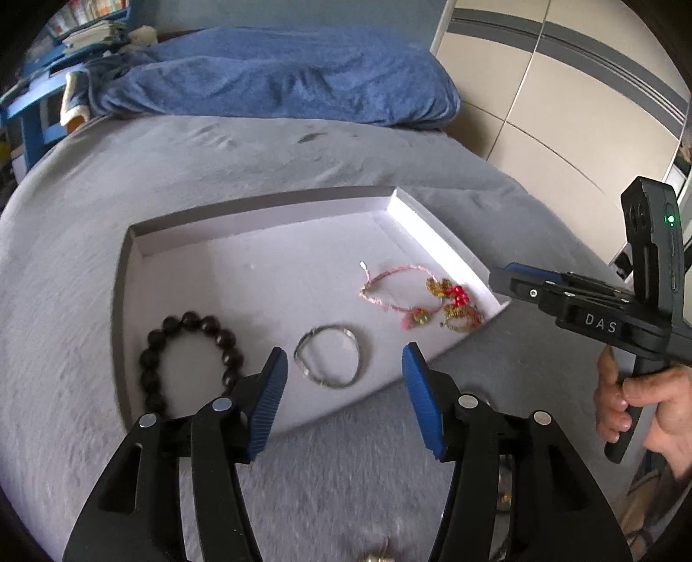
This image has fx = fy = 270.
Looking at this photo, what's the depth of pixel 380,404? Use a full sentence. Answer: Along the camera's viewing axis, pixel 380,404 is 6.3 inches out.
Work out how far pixel 343,277 is from the tray at 263,208. Use a full sentence. Answer: Measured point to point, pixel 343,277 and the tray at 263,208 are 3.9 inches apart.
What is the depth value of the tray at 263,208? Use a full sentence. Answer: The camera's distance to the tray at 263,208 comes out to 9.2 inches.
Camera-to-pixel 252,287 range? Use a full sentence. Answer: From the lens, pixel 252,287 is about 7.8 inches away.
Need depth of pixel 352,82 from the camera. Use a full sentence. Answer: The depth of pixel 352,82 is 27.1 inches.
